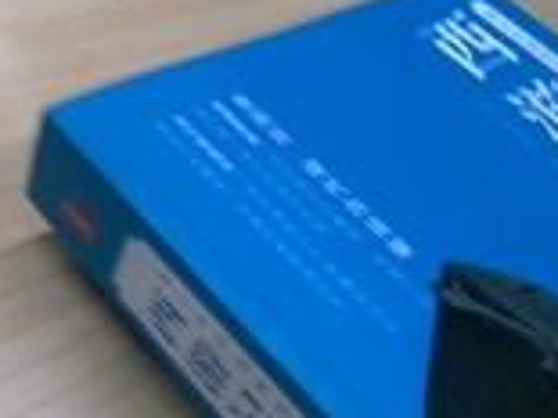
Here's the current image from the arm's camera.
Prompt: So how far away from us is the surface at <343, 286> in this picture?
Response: About 6.3 in from the camera.

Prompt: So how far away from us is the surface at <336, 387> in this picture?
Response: About 5.6 in from the camera.

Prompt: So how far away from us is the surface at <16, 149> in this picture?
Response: About 8.3 in from the camera.

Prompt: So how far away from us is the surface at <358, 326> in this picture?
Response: About 6.1 in from the camera.

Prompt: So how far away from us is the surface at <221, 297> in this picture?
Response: About 5.8 in from the camera.

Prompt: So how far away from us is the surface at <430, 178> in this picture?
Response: About 7.8 in from the camera.

